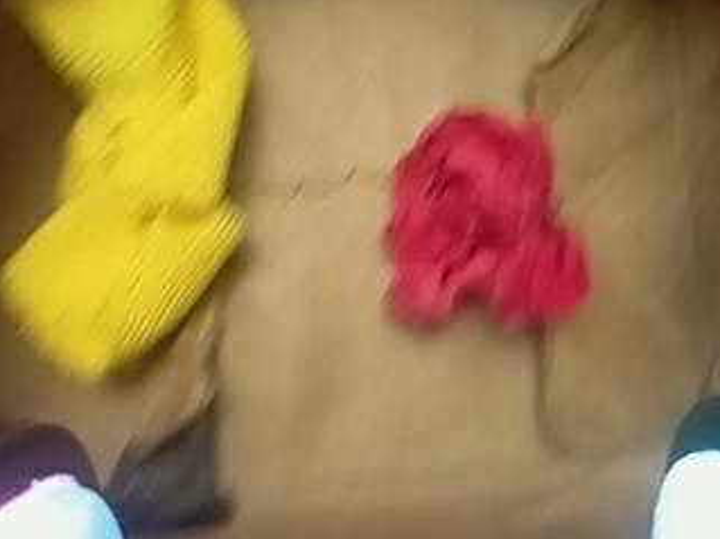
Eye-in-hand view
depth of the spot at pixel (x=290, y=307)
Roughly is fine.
24 cm, roughly.
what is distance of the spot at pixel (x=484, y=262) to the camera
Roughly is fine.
About 21 cm from the camera.
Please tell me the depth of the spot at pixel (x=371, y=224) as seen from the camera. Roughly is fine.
It's 24 cm away.
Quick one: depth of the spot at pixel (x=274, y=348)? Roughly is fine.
23 cm, roughly.
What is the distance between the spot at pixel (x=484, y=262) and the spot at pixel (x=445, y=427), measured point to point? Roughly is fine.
6 cm or so.
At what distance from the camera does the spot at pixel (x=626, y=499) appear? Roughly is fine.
Close to 23 cm.
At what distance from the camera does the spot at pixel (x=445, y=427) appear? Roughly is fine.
That's 24 cm.
